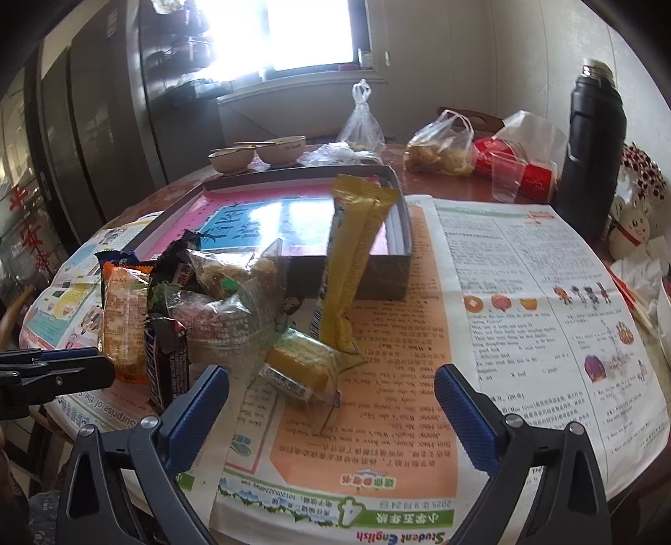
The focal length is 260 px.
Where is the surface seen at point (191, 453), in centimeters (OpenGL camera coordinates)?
(-4.9, -5.5, -6.6)

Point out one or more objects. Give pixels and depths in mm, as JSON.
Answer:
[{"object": "small yellow packet", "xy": [299, 367], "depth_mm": 126}]

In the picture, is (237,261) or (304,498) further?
(237,261)

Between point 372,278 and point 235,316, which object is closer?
point 235,316

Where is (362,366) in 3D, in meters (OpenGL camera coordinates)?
(0.018, -0.044, -0.152)

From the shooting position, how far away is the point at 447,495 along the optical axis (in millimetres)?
87

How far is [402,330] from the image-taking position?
16.8 centimetres

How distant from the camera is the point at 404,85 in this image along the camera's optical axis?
96.5cm

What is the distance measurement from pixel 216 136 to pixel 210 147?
95 mm

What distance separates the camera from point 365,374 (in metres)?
0.148

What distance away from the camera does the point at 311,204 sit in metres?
0.305

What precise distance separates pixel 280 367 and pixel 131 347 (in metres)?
0.110

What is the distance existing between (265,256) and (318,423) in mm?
98

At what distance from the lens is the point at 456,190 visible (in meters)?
0.357

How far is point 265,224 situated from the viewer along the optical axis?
27.6 cm

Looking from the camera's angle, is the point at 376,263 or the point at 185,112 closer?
the point at 376,263

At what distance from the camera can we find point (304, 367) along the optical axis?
126 mm

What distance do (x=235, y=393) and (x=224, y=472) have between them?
5.1 cm
